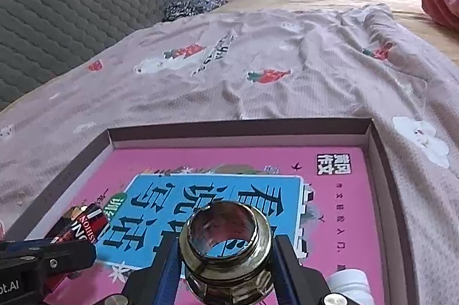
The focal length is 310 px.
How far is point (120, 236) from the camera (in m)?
0.241
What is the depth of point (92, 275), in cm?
20.9
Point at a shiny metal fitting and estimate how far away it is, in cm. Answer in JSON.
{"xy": [231, 276], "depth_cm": 10.7}
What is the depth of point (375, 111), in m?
0.331
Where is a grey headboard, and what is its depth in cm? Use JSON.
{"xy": [4, 9], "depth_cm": 59.9}
